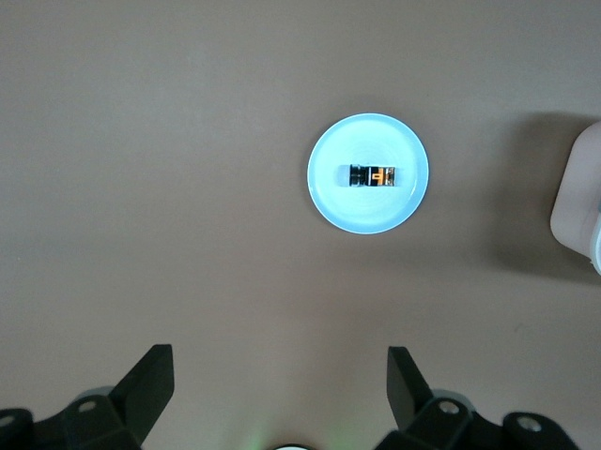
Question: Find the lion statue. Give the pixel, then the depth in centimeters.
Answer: I can't see the lion statue here.

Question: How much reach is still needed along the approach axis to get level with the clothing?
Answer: This photo doesn't show any clothing.

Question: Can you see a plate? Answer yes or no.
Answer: Yes.

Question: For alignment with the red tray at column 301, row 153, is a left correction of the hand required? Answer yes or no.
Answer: I can't spot any red tray.

